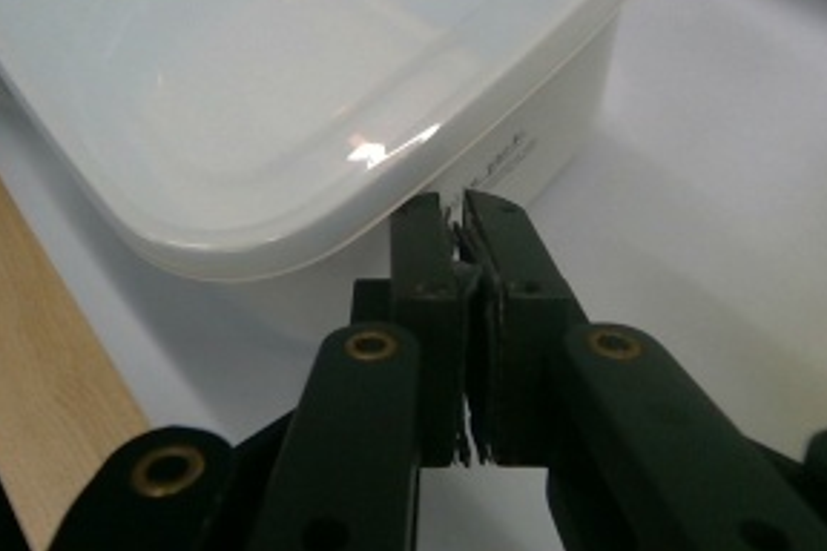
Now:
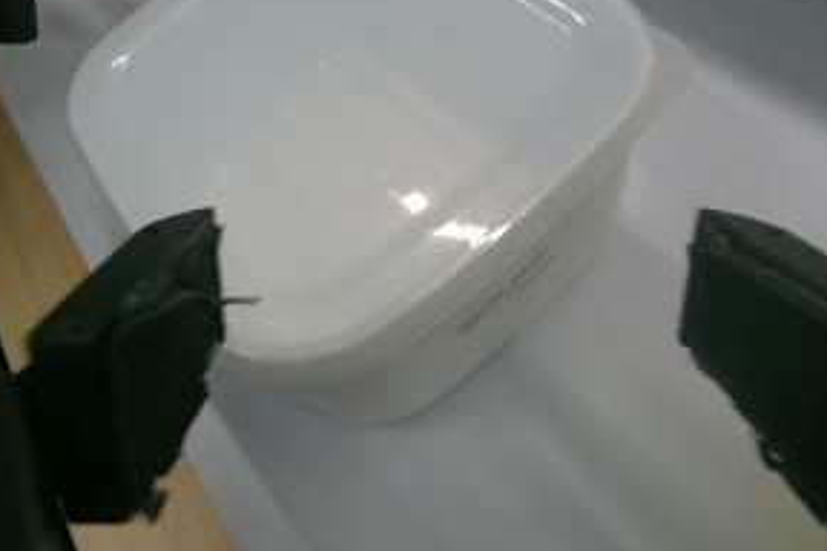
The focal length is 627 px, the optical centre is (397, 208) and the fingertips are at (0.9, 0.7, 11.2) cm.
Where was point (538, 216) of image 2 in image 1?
[500, 94]
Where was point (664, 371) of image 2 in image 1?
[654, 283]
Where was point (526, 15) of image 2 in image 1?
out of view
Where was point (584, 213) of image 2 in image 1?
[556, 104]
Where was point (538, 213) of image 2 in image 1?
[500, 91]
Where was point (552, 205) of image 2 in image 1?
[519, 80]
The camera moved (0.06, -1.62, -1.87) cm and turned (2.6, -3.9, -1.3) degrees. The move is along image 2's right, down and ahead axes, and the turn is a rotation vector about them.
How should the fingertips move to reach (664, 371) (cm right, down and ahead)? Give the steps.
Same point in image 1: (654, 283)
Lens distortion: small
Corrected for the turn = (654, 283) rotated by (-2.6, 3.9, 1.3) degrees = (705, 321)
Shift in y = 321 - 371 = -50 px
Pixels from centre = 321 - 208 = 113 px
Depth = (focal length * move down - pixels from centre * move ahead) / shift = (627 * (-1.62) - 113 * (-1.87)) / (-50) = (-1015.74 - (-211.31)) / (-50) = -804.43 / (-50) = 16.1 cm
Right of the camera = (x - centre x) * depth / focal length = (664 - 397) * 16.1 / 627 = 6.9 cm
Down from the camera = (y - centre y) * depth / focal length = (371 - 208) * 16.1 / 627 = 4.2 cm
Offset = (right, down, depth) - fingertips = (6.9, 4.2, 16.1) - (0.9, 0.7, 11.2) = (6.0, 3.5, 4.9) cm
Would the fingertips close on that exact spot? no
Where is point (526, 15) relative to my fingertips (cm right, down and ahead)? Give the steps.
Same point in image 1: out of view, so can't triangulate
Depth: about 13.8 cm
Right of the camera = (x - centre x) * depth / focal length = (526 - 397) * 13.8 / 627 = 2.8 cm
Down from the camera = (y - centre y) * depth / focal length = (15 - 208) * 13.8 / 627 = -4.2 cm
Offset = (right, down, depth) - fingertips = (2.8, -4.2, 13.8) - (0.9, 0.7, 11.2) = (1.9, -4.9, 2.6) cm
Would the fingertips close on that exact spot? no
